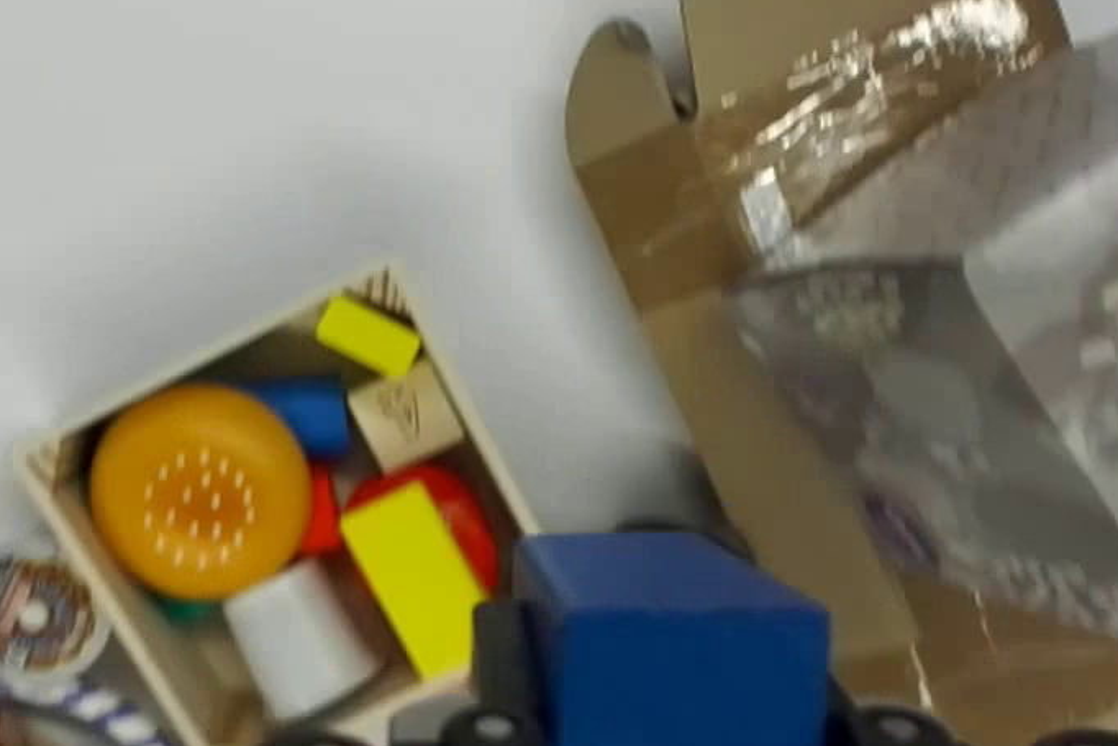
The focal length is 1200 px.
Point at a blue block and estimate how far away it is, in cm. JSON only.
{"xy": [679, 641], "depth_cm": 13.4}
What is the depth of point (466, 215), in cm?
39.7
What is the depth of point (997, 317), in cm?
23.6
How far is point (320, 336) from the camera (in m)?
0.348
